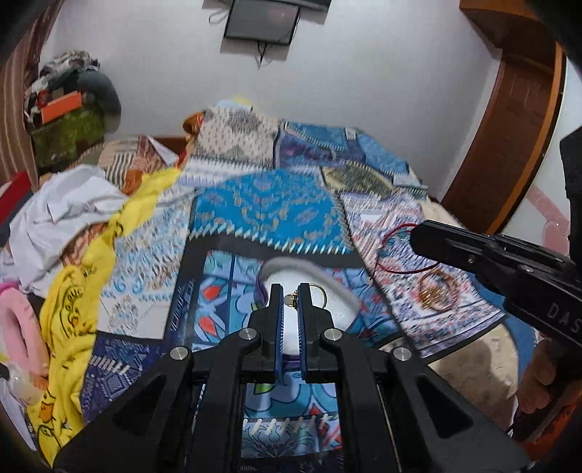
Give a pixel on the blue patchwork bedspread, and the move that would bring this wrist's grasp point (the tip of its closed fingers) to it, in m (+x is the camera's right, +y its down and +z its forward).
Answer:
[262,203], offset (-0.042, -0.080, 0.189)

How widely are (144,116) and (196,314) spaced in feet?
5.142

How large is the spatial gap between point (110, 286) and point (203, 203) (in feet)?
0.535

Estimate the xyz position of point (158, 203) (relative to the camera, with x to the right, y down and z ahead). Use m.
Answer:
(-0.239, -0.055, 0.346)

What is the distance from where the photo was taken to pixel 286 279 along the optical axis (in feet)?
0.698

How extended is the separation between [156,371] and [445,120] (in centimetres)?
222.5

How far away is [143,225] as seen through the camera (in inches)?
10.02

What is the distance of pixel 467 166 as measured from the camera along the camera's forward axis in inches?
62.04

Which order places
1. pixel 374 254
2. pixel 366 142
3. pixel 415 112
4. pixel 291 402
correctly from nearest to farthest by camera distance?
1. pixel 291 402
2. pixel 374 254
3. pixel 366 142
4. pixel 415 112

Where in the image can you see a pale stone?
(291, 301)

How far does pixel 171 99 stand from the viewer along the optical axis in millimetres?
1094

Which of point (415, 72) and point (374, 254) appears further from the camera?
point (415, 72)

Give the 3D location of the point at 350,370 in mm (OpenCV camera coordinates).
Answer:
(19, 43, 60)

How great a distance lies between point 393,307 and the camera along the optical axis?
0.194 m

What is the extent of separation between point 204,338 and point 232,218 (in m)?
0.145

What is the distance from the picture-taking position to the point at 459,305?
20.1 cm

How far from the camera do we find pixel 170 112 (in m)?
1.154

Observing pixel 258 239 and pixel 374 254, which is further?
pixel 374 254

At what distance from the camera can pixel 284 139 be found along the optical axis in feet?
2.068

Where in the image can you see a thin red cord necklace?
[391, 250]
